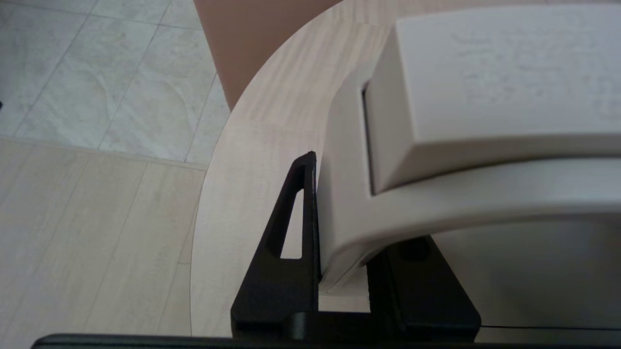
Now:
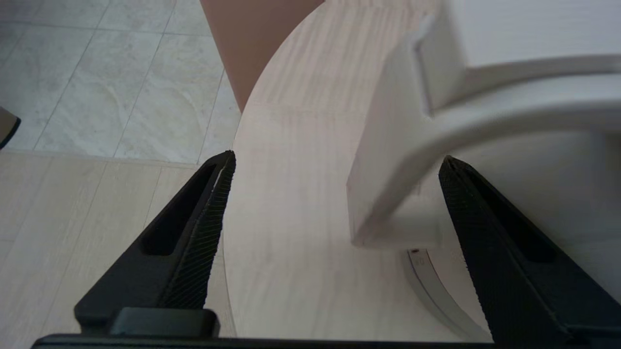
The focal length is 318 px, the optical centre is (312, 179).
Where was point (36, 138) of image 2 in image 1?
[17, 124]
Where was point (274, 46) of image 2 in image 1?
[268, 51]
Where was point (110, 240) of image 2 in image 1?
[89, 235]
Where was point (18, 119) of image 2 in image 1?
[1, 103]
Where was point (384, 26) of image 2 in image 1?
[378, 46]
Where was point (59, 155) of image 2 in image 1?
[41, 143]
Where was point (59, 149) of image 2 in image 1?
[42, 137]
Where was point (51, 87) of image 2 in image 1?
[37, 72]
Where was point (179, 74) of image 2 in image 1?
[172, 68]
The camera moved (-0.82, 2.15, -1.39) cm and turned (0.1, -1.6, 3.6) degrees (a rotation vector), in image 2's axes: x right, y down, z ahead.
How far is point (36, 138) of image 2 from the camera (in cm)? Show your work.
In image 1: (17, 124)
Lens distortion: small
With the camera's turn undone = (17, 124) rotated by (-0.1, 1.6, -3.6) degrees = (30, 144)
Disparity in x = 30 − 36 = -6 px, too small to triangulate
Depth by eye ≈ 116.0 cm
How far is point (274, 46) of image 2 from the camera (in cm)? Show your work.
In image 1: (268, 51)
Lens distortion: small
With the camera's turn undone = (268, 51) rotated by (-0.1, 1.6, -3.6) degrees = (269, 55)
Disparity in y = 55 − 46 = 9 px, too small to triangulate
Depth by eye ≈ 57.6 cm
